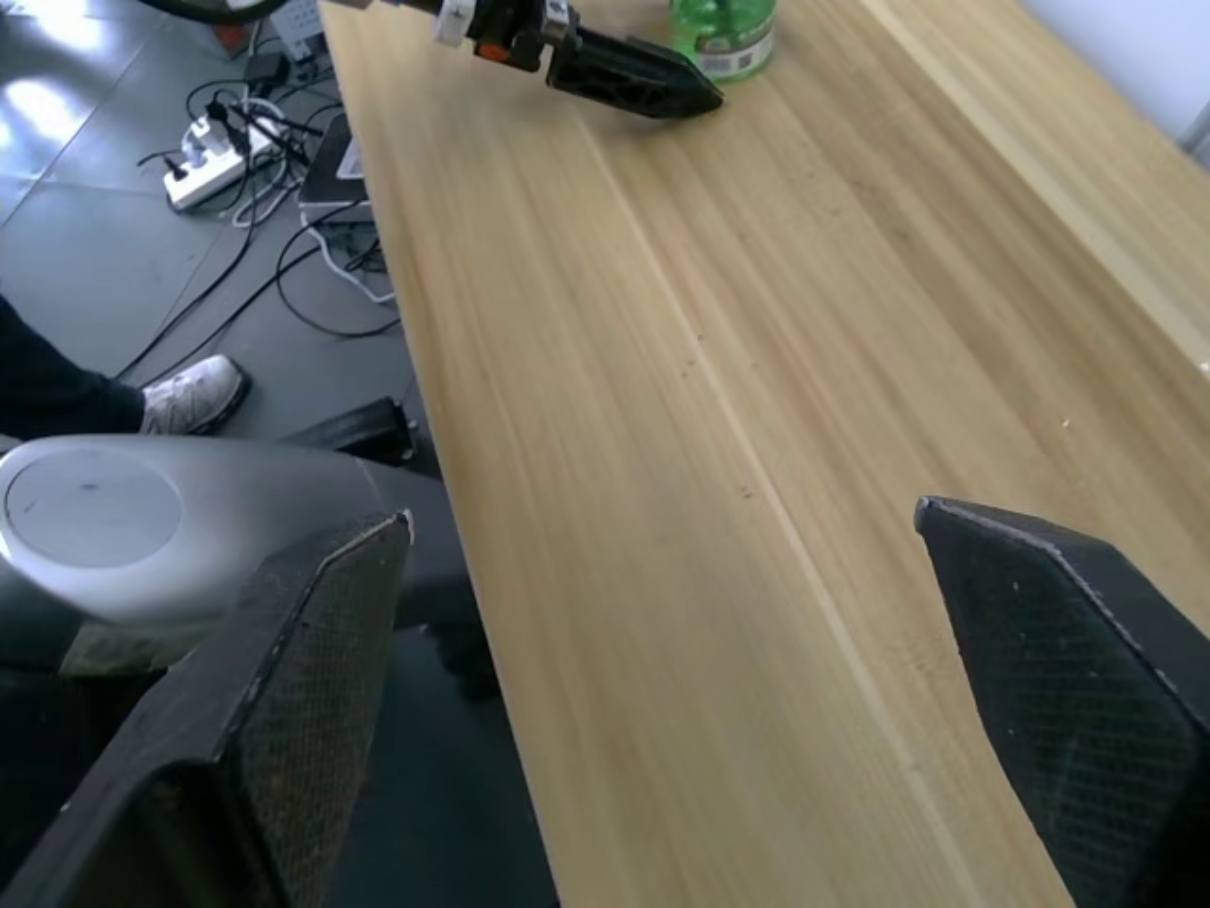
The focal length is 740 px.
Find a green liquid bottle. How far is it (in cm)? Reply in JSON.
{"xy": [725, 36], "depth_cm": 30.3}
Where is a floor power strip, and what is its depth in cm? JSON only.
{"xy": [216, 165], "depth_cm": 120.4}
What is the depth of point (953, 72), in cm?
29.7
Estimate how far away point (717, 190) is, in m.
0.30
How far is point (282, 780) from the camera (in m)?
0.06
